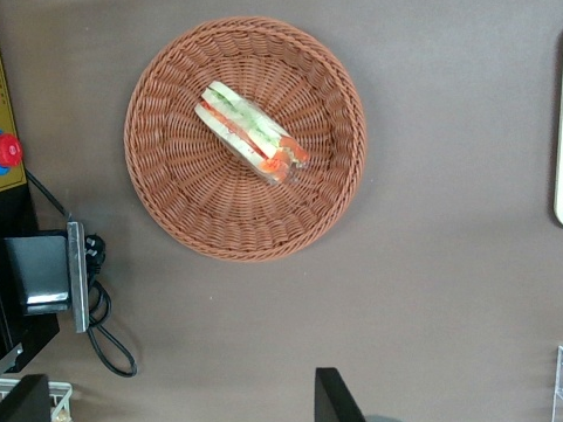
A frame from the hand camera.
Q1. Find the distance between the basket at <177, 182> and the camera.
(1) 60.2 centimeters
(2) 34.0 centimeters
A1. (1)

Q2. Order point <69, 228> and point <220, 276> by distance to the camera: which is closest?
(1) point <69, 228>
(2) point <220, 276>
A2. (1)

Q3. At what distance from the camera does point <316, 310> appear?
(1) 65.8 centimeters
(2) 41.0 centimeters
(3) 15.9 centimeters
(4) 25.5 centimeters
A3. (1)

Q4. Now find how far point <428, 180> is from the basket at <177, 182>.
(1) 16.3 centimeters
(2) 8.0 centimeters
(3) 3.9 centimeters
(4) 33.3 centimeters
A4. (4)

